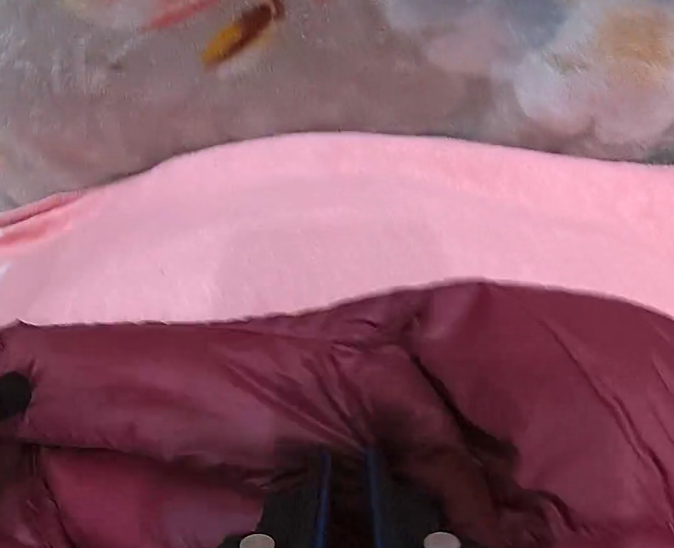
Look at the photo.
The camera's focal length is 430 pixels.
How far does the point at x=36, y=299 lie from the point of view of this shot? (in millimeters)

The point at x=36, y=299 sits about 228 mm away.

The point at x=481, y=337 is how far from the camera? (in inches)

The depth is 4.6 in.

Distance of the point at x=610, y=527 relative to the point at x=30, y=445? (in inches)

Approximately 7.8 in.

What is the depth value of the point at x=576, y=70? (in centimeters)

The camera is 17.5 cm from the point at x=576, y=70.

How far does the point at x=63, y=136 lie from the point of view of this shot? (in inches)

9.5 in, roughly.

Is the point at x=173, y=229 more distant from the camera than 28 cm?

No

